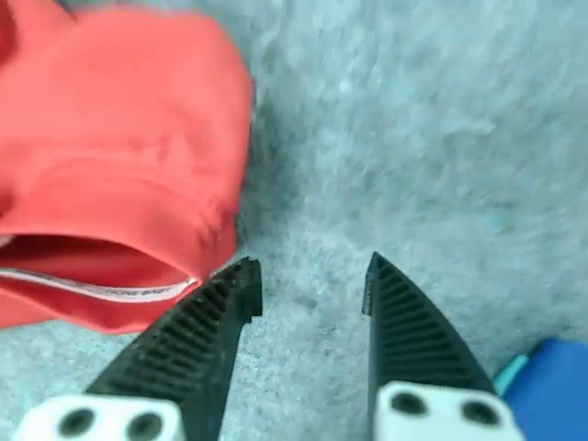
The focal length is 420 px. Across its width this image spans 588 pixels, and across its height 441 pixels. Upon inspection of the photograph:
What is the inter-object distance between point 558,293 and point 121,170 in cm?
17.8

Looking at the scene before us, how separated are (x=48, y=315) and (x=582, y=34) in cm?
22.9

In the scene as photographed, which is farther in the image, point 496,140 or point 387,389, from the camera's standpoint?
point 496,140

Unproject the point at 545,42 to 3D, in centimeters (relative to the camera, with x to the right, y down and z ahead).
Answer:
(9.0, -6.0, 14.7)

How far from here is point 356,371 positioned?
7.30 inches

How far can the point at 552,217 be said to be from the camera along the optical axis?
0.165 metres

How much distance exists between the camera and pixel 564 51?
0.484 ft

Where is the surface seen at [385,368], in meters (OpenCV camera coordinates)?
(0.020, 0.033, 0.088)

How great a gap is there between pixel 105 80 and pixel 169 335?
9.3 centimetres

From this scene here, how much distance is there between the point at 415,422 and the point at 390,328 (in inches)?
1.16

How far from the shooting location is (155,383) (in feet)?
0.270

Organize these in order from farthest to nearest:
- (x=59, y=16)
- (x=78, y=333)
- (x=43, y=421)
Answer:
(x=78, y=333), (x=59, y=16), (x=43, y=421)

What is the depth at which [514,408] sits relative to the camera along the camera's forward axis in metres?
0.170

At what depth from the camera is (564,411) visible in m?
0.164

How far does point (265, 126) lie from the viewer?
157 millimetres

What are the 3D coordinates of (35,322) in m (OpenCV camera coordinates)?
(-0.107, 0.046, 0.177)

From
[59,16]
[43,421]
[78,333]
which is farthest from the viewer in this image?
[78,333]

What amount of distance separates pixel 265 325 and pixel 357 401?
56 millimetres

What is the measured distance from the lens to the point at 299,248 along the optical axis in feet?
0.560

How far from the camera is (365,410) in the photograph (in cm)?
19.1

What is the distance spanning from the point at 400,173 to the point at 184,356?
10.7 centimetres

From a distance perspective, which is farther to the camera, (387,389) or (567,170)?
(567,170)

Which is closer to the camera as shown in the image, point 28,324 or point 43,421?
point 43,421
